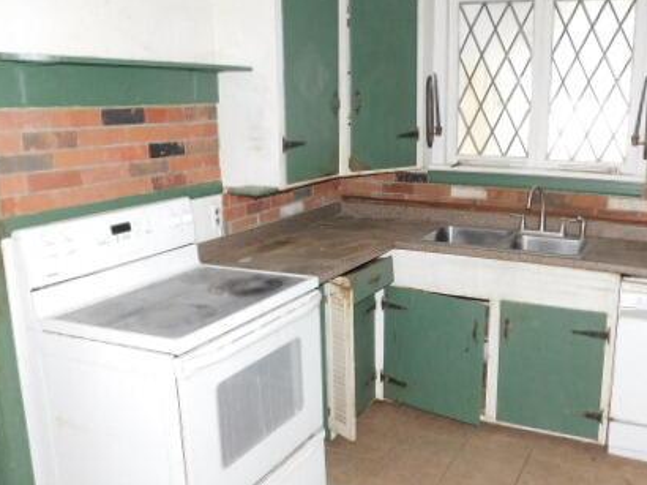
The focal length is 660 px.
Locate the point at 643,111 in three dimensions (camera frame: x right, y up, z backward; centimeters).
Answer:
(151, 62, -296)

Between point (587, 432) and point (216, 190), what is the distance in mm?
1952

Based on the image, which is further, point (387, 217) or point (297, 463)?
point (387, 217)

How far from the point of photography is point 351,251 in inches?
116

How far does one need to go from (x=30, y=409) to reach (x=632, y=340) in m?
2.26

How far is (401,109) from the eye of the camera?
3353 mm

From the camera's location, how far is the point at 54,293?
219 centimetres

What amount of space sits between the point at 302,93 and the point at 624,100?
1.55 metres

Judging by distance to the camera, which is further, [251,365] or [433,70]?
[433,70]

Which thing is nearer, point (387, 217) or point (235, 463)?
point (235, 463)

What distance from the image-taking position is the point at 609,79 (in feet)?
10.1

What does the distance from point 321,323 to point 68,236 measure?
102cm

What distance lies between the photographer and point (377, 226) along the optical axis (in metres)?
3.49

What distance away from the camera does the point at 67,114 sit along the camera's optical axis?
7.40 ft

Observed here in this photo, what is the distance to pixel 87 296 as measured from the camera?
90.1 inches

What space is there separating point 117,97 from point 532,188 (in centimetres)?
197

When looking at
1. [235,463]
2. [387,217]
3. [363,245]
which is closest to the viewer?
[235,463]

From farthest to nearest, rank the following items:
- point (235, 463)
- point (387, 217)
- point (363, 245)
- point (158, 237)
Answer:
point (387, 217), point (363, 245), point (158, 237), point (235, 463)

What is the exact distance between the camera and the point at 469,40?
3393 mm

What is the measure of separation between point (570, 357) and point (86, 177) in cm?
206

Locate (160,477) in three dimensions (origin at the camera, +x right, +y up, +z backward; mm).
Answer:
(-474, -691, -1990)

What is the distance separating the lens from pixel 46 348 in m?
2.15

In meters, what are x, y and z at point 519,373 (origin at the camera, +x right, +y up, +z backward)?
(0.89, -0.60, -2.91)
